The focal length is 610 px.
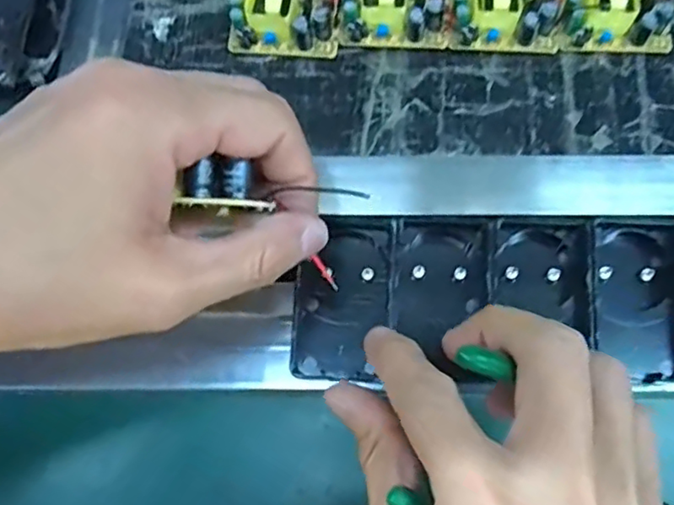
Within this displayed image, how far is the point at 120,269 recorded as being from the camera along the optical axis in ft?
0.582

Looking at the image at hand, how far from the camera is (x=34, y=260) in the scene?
17.0 centimetres

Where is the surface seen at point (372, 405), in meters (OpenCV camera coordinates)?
(0.013, 0.056, 0.222)

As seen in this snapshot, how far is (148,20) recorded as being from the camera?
1.251 ft

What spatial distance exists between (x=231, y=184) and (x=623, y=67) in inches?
10.05

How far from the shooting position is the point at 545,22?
1.130ft

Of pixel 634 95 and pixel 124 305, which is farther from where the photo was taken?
pixel 634 95

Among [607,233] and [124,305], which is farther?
[607,233]

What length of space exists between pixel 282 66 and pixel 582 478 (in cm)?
28.3

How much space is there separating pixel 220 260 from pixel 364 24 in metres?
0.212

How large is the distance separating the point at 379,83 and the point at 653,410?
23.6 cm

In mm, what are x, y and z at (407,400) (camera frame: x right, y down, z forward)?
(23, 49, 197)

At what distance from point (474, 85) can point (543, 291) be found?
0.136 m

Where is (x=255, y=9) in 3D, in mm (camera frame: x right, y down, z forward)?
(-46, -139, 360)

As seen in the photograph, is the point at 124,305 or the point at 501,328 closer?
the point at 124,305

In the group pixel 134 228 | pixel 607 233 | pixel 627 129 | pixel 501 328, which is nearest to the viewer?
pixel 134 228

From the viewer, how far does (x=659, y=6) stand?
0.336 m

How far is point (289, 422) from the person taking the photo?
34.2 cm

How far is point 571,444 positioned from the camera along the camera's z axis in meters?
0.172

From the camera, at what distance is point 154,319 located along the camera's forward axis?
193mm

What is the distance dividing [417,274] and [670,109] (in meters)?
0.183

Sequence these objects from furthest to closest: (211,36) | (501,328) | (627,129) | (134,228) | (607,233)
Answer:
(211,36) → (627,129) → (607,233) → (501,328) → (134,228)

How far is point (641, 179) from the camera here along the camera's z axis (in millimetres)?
280
